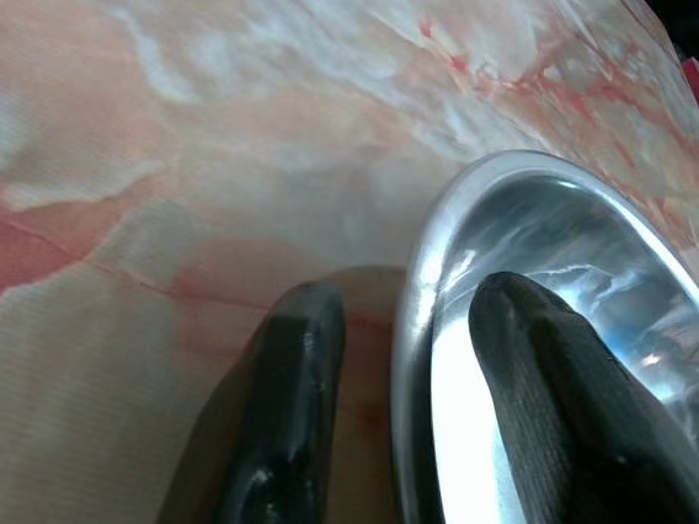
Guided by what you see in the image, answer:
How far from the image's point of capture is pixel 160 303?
11.0 cm

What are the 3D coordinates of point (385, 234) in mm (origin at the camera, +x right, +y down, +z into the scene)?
(12, -9, 157)

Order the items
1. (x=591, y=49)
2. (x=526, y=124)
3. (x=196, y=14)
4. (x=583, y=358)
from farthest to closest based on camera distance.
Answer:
(x=591, y=49) > (x=526, y=124) > (x=196, y=14) > (x=583, y=358)

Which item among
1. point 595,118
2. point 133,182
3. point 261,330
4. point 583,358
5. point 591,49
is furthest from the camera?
point 591,49

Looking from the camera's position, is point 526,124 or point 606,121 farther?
point 606,121

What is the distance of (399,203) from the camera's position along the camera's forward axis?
167 millimetres

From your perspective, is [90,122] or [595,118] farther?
[595,118]

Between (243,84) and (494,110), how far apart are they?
0.139 m

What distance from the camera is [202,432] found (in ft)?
0.241

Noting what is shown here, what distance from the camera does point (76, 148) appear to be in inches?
4.51

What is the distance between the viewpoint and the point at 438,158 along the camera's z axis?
194mm

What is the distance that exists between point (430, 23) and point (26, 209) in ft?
0.671

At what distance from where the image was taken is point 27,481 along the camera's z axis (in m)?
0.083

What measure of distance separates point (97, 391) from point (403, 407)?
58mm

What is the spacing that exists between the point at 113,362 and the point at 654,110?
0.507m

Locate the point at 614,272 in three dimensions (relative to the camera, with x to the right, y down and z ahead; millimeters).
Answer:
(94, 4, 171)

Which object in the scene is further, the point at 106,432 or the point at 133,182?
the point at 133,182

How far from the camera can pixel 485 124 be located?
0.756ft

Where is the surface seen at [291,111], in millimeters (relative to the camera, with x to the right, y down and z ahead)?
(-18, -48, 159)

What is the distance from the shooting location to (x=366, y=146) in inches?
6.77

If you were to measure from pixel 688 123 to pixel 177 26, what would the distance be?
564mm

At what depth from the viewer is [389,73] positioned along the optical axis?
0.664 ft

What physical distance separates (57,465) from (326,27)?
0.550ft
